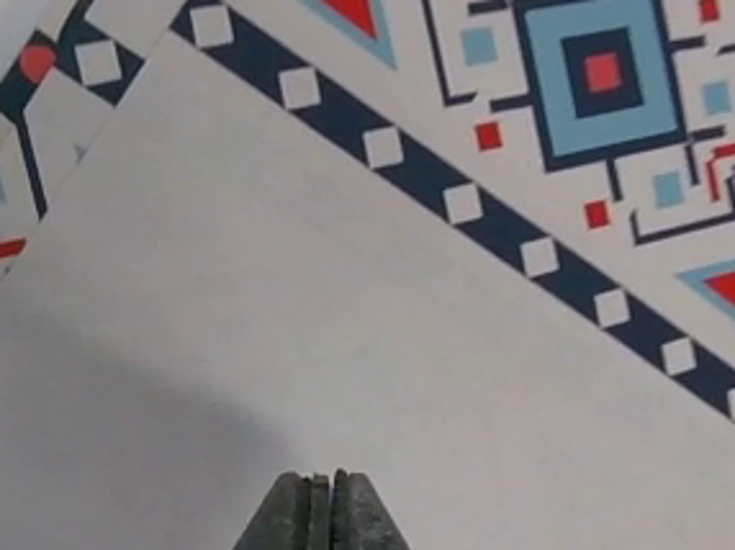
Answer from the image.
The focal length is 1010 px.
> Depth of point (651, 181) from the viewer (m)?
0.205 metres
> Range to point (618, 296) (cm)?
20.0 centimetres
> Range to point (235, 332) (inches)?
6.9 inches
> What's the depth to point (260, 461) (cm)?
17.4 centimetres
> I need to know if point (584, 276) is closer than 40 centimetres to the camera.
yes
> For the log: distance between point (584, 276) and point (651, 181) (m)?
0.025 metres
